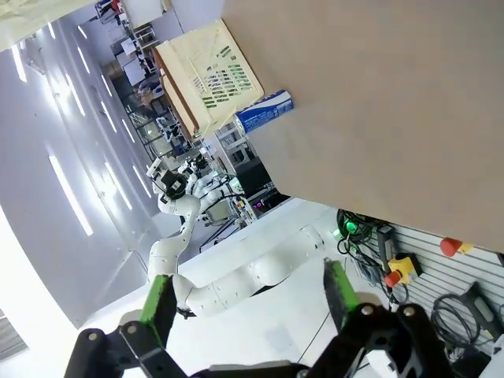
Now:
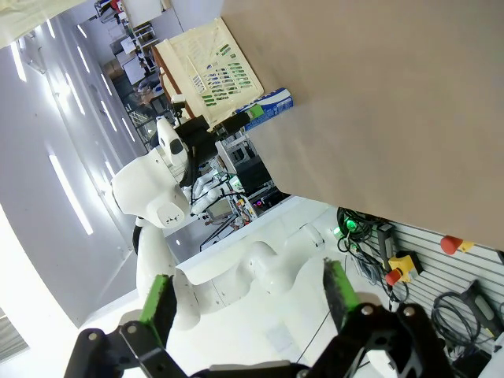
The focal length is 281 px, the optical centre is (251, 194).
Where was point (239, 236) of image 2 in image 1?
[239, 238]
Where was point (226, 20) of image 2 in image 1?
[226, 21]
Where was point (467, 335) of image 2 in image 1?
[466, 337]
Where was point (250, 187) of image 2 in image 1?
[249, 189]
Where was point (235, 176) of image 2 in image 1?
[234, 177]
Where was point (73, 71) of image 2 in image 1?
[73, 71]
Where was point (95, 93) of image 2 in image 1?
[95, 94]
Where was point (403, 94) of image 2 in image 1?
[403, 96]
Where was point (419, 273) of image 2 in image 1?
[418, 275]
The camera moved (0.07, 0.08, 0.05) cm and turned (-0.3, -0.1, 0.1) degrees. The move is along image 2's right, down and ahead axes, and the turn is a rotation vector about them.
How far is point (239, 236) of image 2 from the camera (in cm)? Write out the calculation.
In image 1: (239, 238)
Lens distortion: small
Without the rotation = (239, 238) rotated by (0.3, 0.1, -0.1) degrees = (240, 237)
Shift in x = 240 - 239 = 1 px, too small to triangulate
Depth by eye ≈ 202.5 cm
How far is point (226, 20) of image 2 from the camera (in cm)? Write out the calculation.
In image 1: (226, 21)
Lens distortion: too large to triangulate
Depth by eye ≈ 65.2 cm
